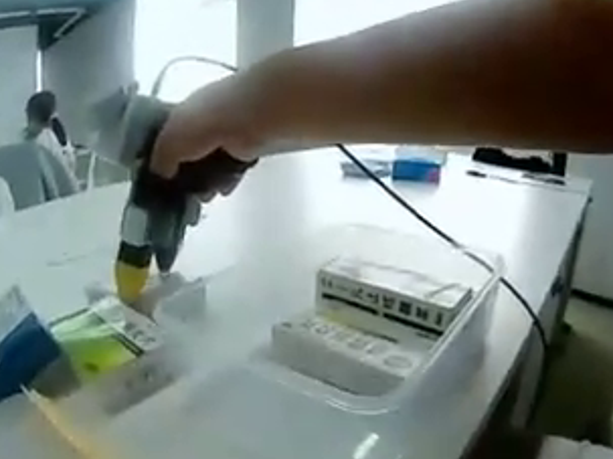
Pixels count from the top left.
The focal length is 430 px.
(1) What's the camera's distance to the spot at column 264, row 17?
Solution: 2.75 meters.
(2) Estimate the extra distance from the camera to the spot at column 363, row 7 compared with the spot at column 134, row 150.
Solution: My estimate is 2.05 meters.
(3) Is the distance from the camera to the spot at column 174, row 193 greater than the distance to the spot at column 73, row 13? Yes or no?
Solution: no
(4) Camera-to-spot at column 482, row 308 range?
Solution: It's about 0.31 meters away.
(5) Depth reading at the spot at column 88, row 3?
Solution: 3.68 meters from the camera.
